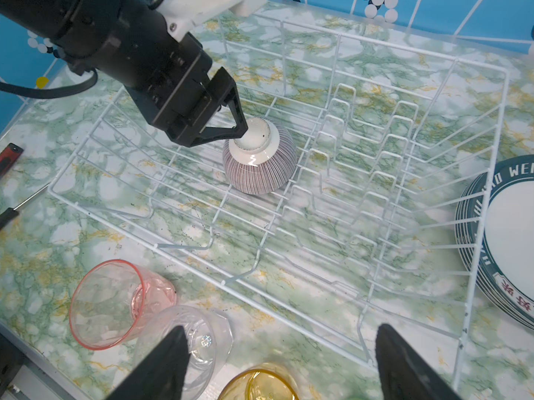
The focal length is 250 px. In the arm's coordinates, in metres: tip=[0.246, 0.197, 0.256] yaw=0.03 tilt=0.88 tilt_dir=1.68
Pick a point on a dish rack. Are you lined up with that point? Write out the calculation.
Dish rack: at (335, 252)
Spot straight below the gripper: (295, 318)
Error right in the picture ~ 0.057 m
Error up in the picture ~ 0.077 m
Picture right, in the arm's axes = (cos(yaw), sin(yaw)) = (cos(0.03), sin(0.03)) = (1.000, 0.030)
Picture up, in the arm's axes = (-sin(yaw), cos(yaw)) = (-0.030, 1.000)
Move = error right * picture right + error up * picture up = 0.057 * (1.000, 0.030) + 0.077 * (-0.030, 1.000) = (0.055, 0.079) m
Target = tip + move = (0.246, 0.197) + (0.055, 0.079) = (0.301, 0.276) m
Distance to move = sqrt(0.055**2 + 0.079**2) = 0.096 m
Lined up (within 0.02 m)? 0.096 >= 0.02, so no
